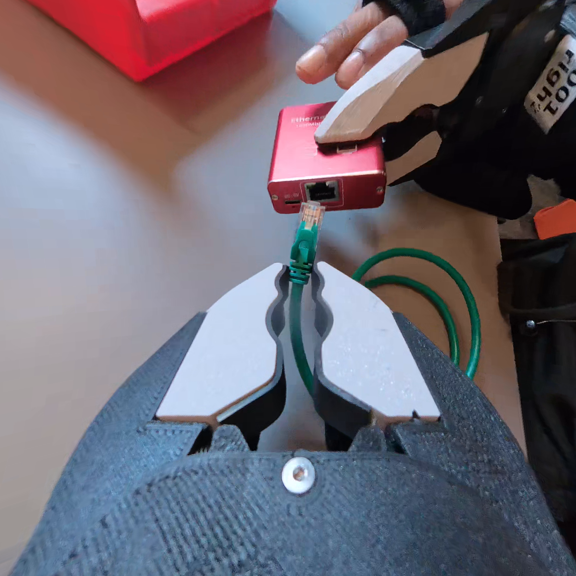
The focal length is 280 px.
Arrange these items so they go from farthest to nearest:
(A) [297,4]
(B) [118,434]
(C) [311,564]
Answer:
(A) [297,4] → (B) [118,434] → (C) [311,564]

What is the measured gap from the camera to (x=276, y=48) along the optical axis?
26.1 centimetres

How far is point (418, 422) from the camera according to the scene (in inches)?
2.43

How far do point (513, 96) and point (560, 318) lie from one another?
6.65 inches

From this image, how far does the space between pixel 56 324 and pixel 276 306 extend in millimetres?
121

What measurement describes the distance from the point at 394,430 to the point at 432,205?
0.860 ft

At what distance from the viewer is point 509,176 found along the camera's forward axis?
0.952 feet

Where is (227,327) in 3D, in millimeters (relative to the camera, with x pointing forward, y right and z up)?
(90, -19, -12)

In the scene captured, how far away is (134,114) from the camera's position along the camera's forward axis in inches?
7.63

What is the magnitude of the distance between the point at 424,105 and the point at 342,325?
0.429 ft

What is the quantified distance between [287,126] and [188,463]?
0.16 m

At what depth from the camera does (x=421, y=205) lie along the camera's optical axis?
0.851 feet

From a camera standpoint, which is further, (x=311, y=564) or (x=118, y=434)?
(x=118, y=434)

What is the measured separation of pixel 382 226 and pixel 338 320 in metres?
0.17

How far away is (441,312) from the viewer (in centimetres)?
22.2

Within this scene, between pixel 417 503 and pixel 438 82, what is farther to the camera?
pixel 438 82

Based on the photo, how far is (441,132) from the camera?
0.17 meters

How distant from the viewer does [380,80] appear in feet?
0.40

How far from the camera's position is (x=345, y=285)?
0.11m

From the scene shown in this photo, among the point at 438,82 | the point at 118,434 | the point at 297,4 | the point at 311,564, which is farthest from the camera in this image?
the point at 297,4

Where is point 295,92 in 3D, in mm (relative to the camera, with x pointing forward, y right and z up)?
(251, 9, 179)

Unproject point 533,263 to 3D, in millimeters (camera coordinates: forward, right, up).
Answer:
(264, 247, 25)

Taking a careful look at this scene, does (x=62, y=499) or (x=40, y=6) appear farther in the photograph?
(x=40, y=6)
